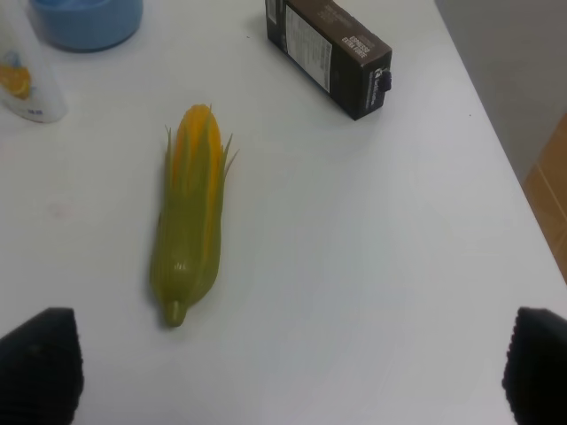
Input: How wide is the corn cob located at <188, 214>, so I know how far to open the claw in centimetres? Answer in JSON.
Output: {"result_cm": 4.5}
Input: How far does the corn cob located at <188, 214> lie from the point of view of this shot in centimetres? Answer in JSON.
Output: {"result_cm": 38.1}
